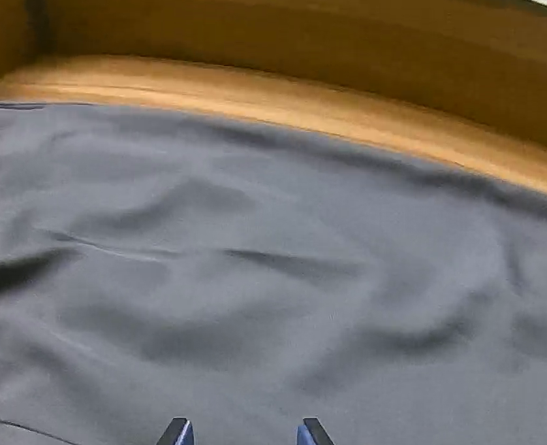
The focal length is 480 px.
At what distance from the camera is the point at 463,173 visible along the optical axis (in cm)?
33.1

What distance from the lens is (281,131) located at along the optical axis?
1.171ft

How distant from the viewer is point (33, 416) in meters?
0.18

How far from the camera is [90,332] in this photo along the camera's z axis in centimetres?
21.7

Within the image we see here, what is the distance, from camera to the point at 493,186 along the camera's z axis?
32.6cm

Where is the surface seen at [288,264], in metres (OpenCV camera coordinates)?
(0.008, 0.023, 0.266)

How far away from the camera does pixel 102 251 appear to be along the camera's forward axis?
254mm

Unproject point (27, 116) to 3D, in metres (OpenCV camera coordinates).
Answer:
(-0.208, -0.100, 0.378)

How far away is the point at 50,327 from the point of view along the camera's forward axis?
0.22 meters

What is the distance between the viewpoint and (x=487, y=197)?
325mm

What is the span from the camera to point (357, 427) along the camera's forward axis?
19.4 cm
